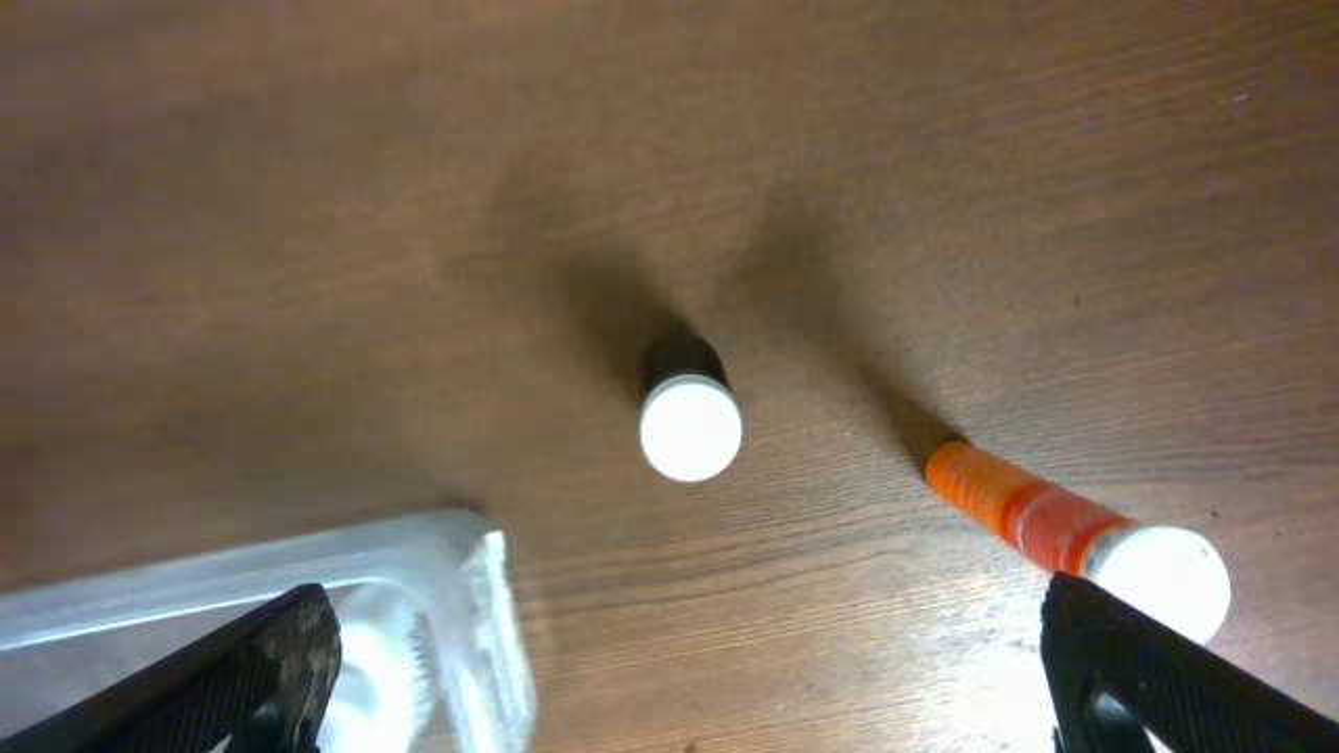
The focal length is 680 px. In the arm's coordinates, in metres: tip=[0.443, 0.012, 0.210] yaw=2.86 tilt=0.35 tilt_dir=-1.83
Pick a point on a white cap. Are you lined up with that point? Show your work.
White cap: pixel (691, 411)
Where the gripper would land: (668, 465)
Offset right in the image: about 0.007 m
Offset up in the image: about 0.017 m
Image right, in the arm's axes = (cos(yaw), sin(yaw)) = (cos(2.86), sin(2.86)) = (-0.961, 0.278)
Image up, in the arm's axes = (-sin(yaw), cos(yaw)) = (-0.278, -0.961)
Move = offset right * image right + offset up * image up = 0.007 * (-0.961, 0.278) + 0.017 * (-0.278, -0.961) = (-0.011, -0.014) m
Goal = tip + move = (0.443, 0.012) + (-0.011, -0.014) = (0.432, -0.002) m
Distance to move = sqrt((-0.011)^2 + (-0.014)^2) = 0.018 m
Lined up (within 0.02 m)? 0.018 < 0.02, so yes
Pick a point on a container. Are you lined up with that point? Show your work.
Container: pixel (99, 618)
Where the gripper would land: (668, 465)
Offset right in the image: about -0.192 m
Offset up in the image: about -0.057 m
Image right, in the arm's axes = (cos(yaw), sin(yaw)) = (cos(2.86), sin(2.86)) = (-0.961, 0.278)
Image up, in the arm's axes = (-sin(yaw), cos(yaw)) = (-0.278, -0.961)
Move = offset right * image right + offset up * image up = -0.192 * (-0.961, 0.278) + (-0.057) * (-0.278, -0.961) = (0.200, 0.001) m
Goal = tip + move = (0.443, 0.012) + (0.200, 0.001) = (0.643, 0.013) m
Distance to move = sqrt(0.200^2 + 0.001^2) = 0.200 m
Lined up (within 0.02 m)? 0.200 >= 0.02, so no
